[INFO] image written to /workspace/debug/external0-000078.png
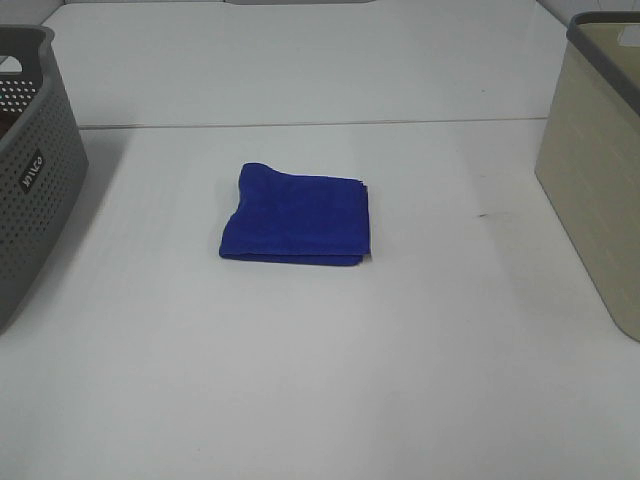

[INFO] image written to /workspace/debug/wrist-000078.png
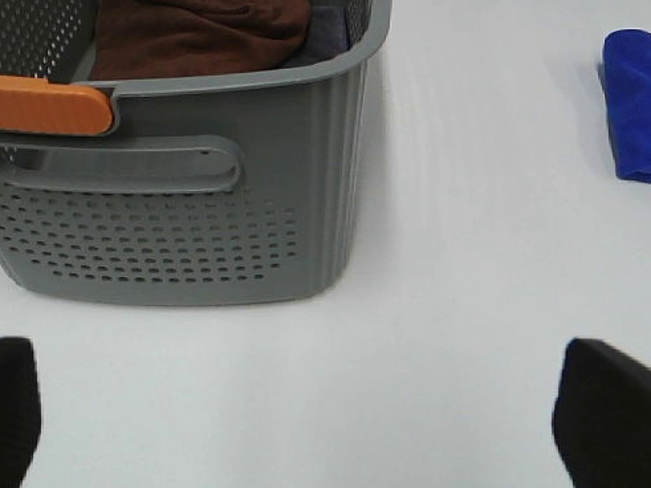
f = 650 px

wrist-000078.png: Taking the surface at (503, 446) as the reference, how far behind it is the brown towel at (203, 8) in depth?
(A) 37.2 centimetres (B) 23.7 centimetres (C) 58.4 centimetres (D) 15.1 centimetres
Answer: D
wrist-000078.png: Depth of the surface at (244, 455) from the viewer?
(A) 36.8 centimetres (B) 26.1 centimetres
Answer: A
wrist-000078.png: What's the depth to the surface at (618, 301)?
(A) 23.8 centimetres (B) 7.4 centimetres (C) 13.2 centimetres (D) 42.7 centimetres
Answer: D
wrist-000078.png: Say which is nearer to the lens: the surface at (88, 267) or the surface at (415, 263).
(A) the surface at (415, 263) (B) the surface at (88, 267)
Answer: B
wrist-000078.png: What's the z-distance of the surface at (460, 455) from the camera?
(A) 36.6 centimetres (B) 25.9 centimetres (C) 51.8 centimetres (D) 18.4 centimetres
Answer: A
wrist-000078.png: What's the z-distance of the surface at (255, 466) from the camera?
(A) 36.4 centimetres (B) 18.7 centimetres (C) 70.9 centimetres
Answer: A
